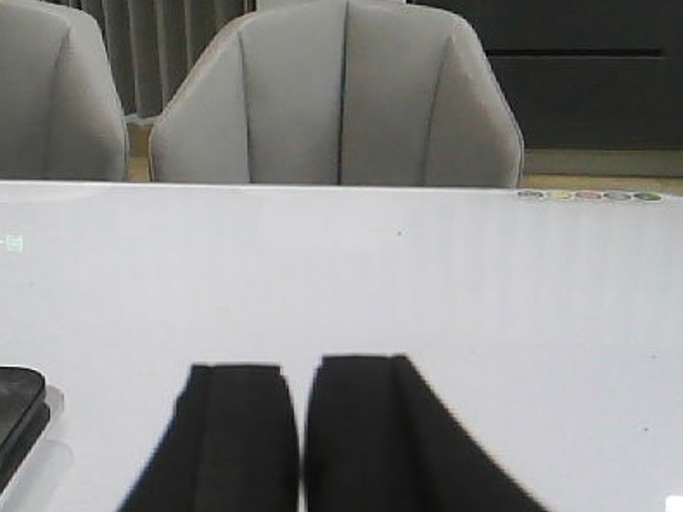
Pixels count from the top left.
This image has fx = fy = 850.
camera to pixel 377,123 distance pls 115.4 cm
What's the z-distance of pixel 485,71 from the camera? 108.1 cm
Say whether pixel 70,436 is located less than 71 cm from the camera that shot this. Yes
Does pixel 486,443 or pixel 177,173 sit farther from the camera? Pixel 177,173
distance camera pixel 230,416 11.3 cm
